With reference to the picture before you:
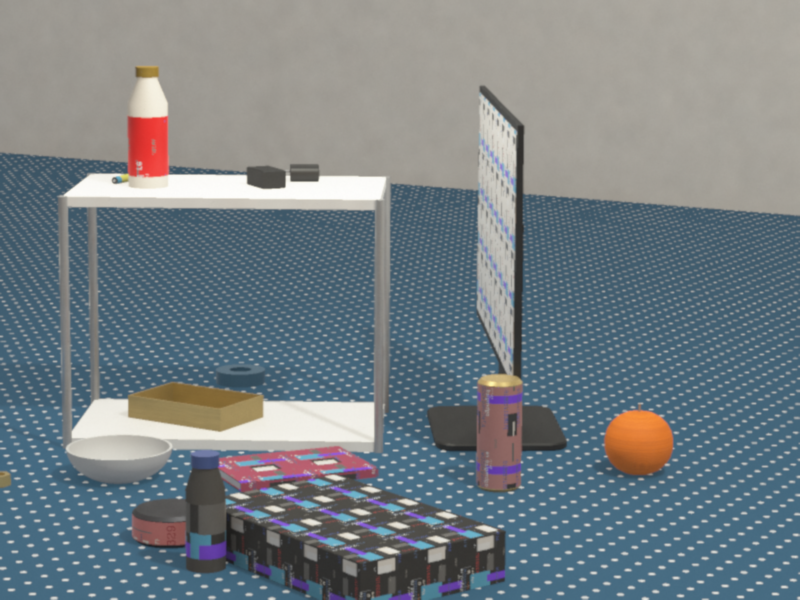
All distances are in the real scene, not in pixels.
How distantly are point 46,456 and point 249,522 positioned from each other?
1.852 feet

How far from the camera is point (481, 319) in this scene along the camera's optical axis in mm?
3187

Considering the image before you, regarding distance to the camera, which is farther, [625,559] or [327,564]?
[625,559]

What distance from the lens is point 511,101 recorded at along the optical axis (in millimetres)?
5320

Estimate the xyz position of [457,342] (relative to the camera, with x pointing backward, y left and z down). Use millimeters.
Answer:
(-3610, -91, 67)

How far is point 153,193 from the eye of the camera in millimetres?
2897

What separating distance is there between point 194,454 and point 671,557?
525 mm

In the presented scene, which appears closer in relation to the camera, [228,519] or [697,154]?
[228,519]

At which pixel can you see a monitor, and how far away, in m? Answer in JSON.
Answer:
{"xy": [499, 280], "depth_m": 2.915}

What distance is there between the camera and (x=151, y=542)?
8.153 feet

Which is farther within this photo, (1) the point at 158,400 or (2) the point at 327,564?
(1) the point at 158,400

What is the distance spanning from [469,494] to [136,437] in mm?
428

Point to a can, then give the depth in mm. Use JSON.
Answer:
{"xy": [499, 433], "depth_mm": 2707}

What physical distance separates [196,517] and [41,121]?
12.278ft

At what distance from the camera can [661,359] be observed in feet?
11.46

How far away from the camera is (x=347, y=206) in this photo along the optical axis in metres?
2.86

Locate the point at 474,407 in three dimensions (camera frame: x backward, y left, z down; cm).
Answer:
(-312.0, -10.1, 14.6)

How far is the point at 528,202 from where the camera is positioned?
5.20 metres

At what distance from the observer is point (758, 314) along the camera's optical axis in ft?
12.67
